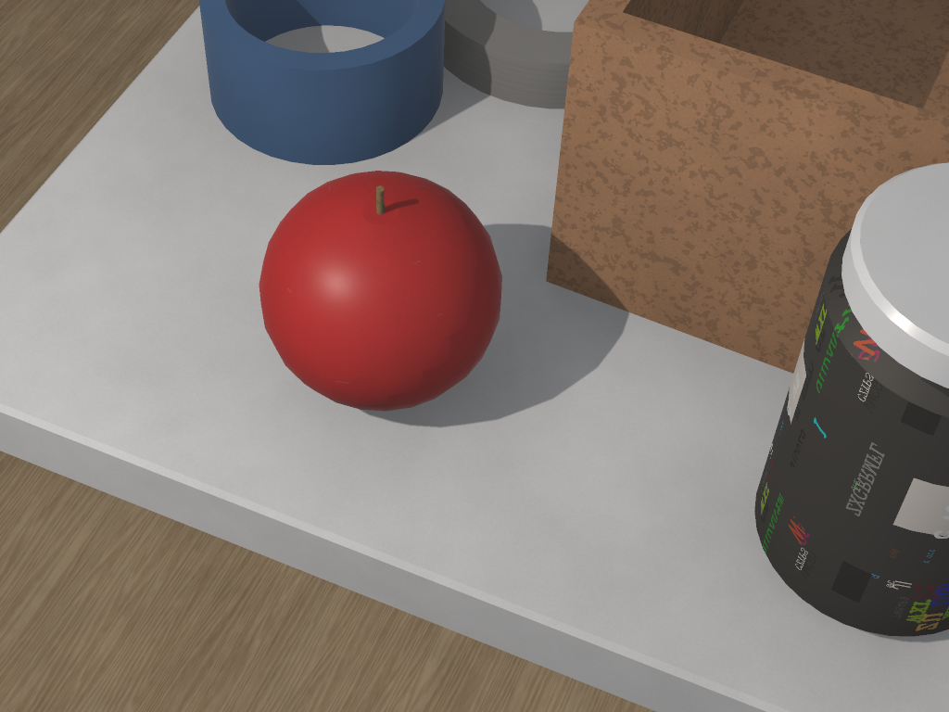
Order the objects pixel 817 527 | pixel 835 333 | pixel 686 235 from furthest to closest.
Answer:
pixel 686 235
pixel 817 527
pixel 835 333

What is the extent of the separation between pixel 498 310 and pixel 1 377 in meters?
0.175

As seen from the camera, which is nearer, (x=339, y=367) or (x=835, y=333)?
(x=835, y=333)

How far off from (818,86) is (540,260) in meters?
0.146

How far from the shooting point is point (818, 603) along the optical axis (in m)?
0.483

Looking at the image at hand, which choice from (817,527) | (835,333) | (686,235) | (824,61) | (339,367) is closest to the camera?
(835,333)

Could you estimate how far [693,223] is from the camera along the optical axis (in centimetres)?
52.4

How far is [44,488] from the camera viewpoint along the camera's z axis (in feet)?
5.140

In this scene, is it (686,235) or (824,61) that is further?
(824,61)

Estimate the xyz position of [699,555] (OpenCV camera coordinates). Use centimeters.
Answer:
(7.3, 6.4, 50.4)

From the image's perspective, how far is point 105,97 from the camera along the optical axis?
1.937m

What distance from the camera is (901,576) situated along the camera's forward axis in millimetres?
456

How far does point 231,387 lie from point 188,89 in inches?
6.20

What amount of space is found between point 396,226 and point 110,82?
155.7cm

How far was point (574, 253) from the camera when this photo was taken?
1.838ft

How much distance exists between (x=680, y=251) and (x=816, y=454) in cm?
11.3

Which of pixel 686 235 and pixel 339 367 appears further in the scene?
pixel 686 235

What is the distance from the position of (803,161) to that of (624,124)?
0.196 ft

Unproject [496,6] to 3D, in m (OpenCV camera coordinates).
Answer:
(0.009, -0.152, 0.679)

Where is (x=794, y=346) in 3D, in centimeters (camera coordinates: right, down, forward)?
(11.2, -0.3, 54.4)

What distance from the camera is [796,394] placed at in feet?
1.490

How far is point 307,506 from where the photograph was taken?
1.675 feet

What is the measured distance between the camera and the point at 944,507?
0.427m
